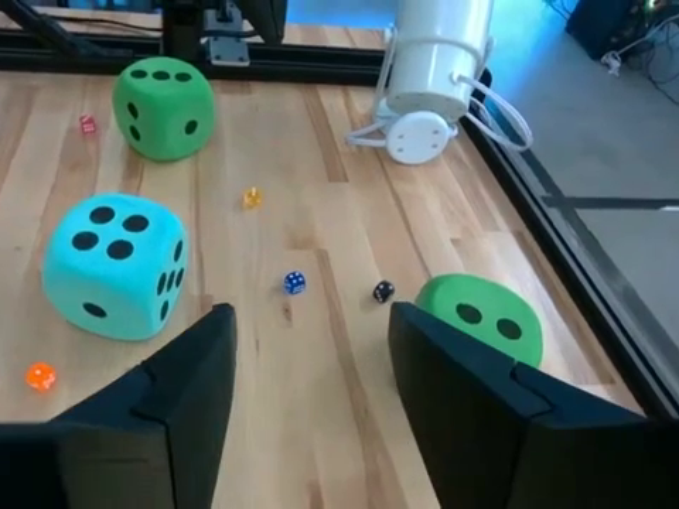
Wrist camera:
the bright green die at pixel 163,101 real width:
4.0 inches
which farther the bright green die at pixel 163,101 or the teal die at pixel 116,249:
the bright green die
